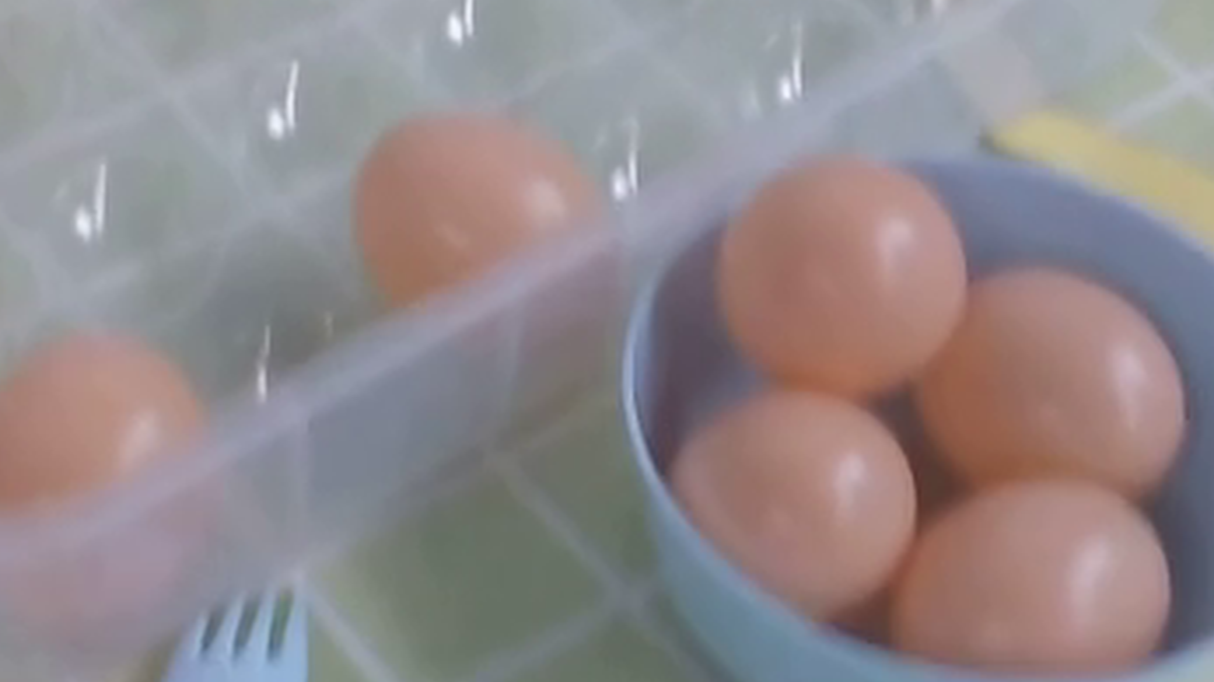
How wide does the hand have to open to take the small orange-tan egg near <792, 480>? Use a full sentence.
The real-world width of the small orange-tan egg near <792, 480> is close to 39 mm.
